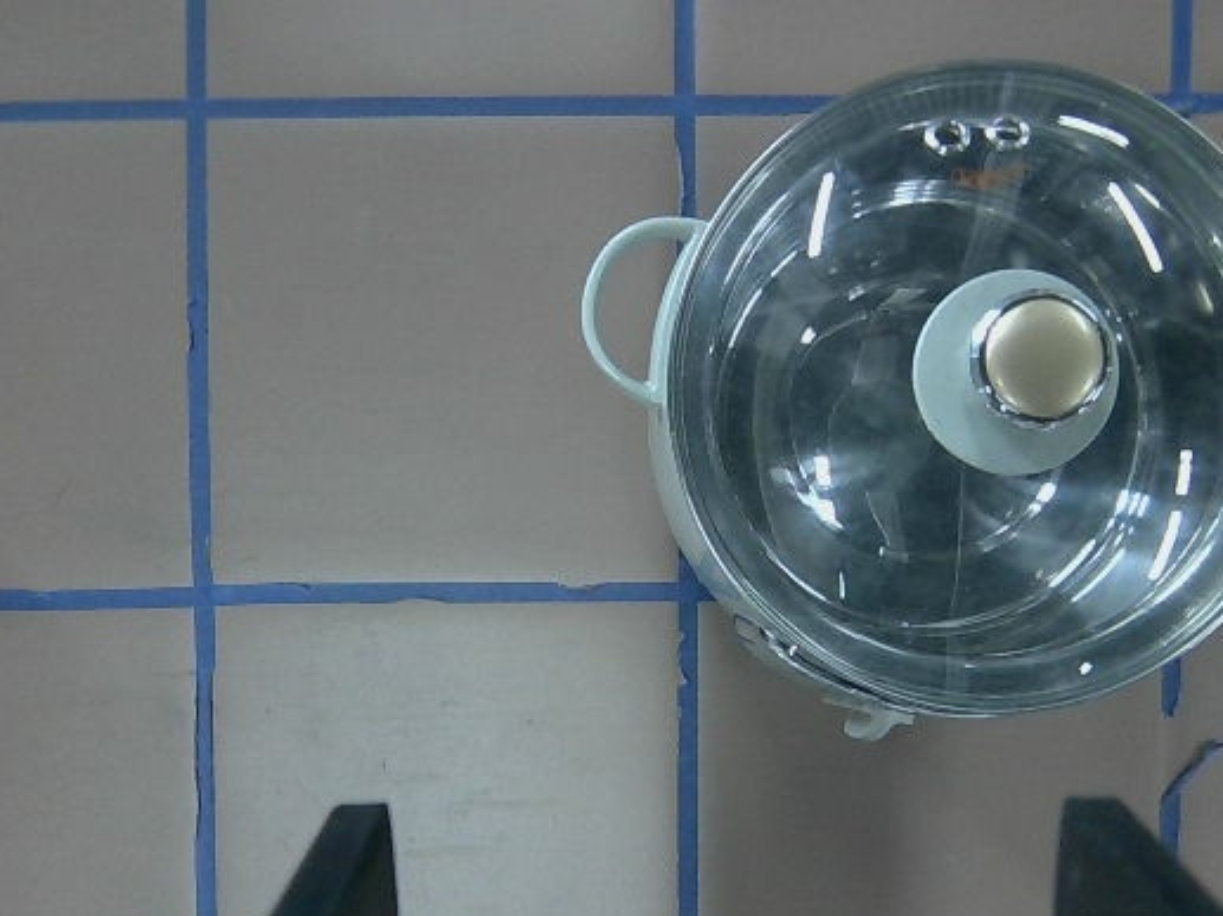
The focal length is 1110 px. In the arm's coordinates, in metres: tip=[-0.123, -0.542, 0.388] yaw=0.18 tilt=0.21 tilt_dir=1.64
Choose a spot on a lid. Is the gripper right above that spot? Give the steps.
Lid: pixel (994, 372)
Going straight down, the gripper lands at: (670, 643)
Offset right in the picture ≈ 0.099 m
Offset up in the picture ≈ 0.097 m
Picture right, in the arm's axes = (cos(yaw), sin(yaw)) = (cos(0.18), sin(0.18)) = (0.984, 0.179)
Picture up, in the arm's axes = (-sin(yaw), cos(yaw)) = (-0.179, 0.984)
Move = offset right × picture right + offset up × picture up = 0.099 × (0.984, 0.179) + 0.097 × (-0.179, 0.984) = (0.080, 0.113) m
New position = tip + move = (-0.123, -0.542) + (0.080, 0.113) = (-0.043, -0.429) m
Distance to move = √(0.080² + 0.113²) = 0.138 m
Lined up (within 0.02 m)? 0.138 ≥ 0.02, so no
